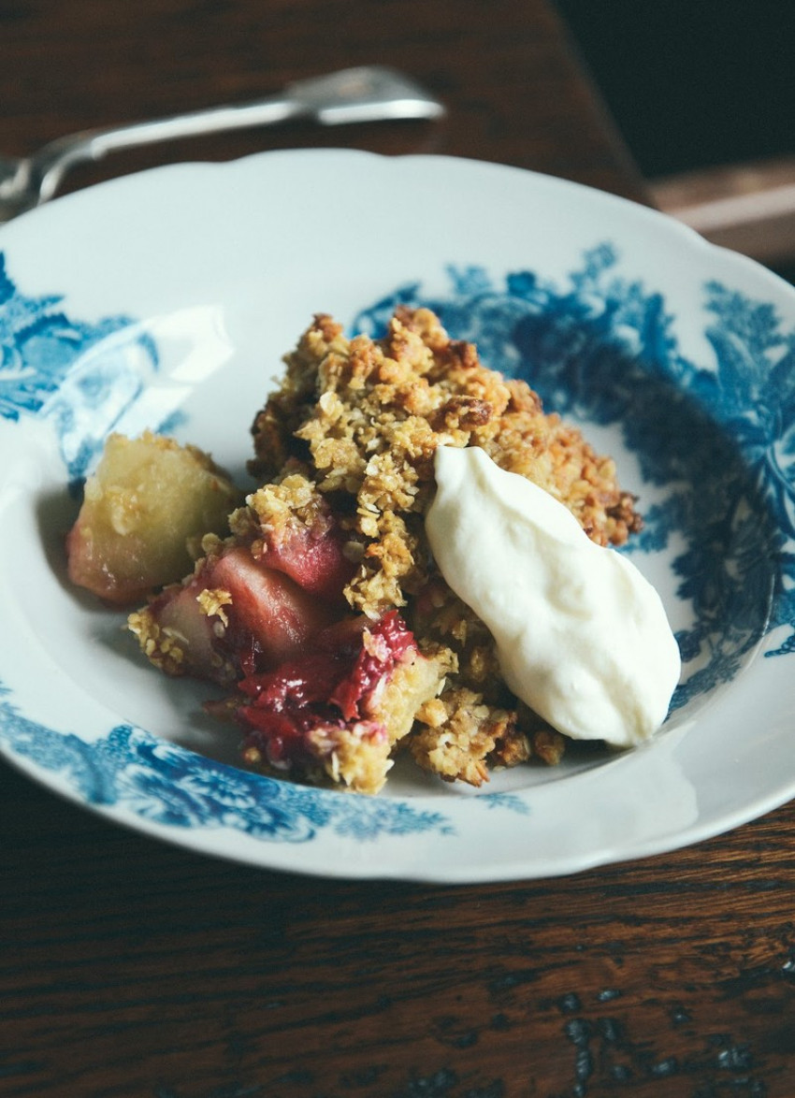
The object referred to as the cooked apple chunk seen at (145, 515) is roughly 4.2 cm long.
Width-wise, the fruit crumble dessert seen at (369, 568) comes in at 11.7 cm.
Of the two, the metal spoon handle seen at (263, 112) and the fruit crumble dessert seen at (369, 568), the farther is the metal spoon handle.
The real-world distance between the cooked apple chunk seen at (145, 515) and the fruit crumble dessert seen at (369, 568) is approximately 5.9 cm.
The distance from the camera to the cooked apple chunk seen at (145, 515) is 42.0 cm.
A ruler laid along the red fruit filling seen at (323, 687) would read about 4.2 cm.
